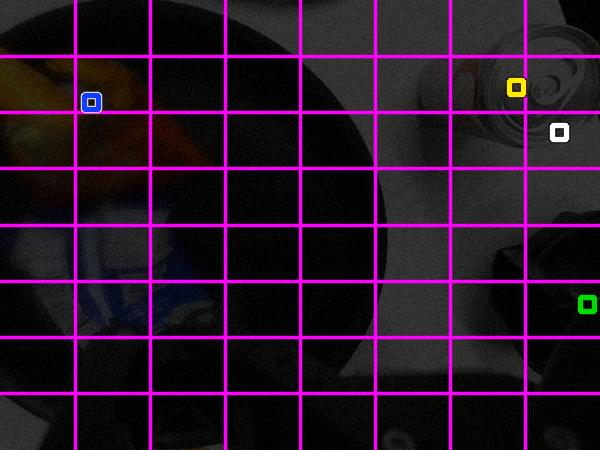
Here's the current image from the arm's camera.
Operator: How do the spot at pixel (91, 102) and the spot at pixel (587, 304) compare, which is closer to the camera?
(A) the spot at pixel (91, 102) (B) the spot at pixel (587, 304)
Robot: B
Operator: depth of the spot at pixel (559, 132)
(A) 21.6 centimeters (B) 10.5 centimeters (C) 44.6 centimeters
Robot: A
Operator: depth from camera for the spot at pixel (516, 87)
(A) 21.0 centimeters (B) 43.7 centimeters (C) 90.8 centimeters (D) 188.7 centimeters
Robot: A
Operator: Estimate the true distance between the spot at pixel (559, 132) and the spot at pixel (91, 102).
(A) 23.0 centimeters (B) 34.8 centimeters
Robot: A
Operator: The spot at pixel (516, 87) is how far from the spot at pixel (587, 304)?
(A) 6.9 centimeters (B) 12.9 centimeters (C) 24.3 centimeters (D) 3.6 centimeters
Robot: B
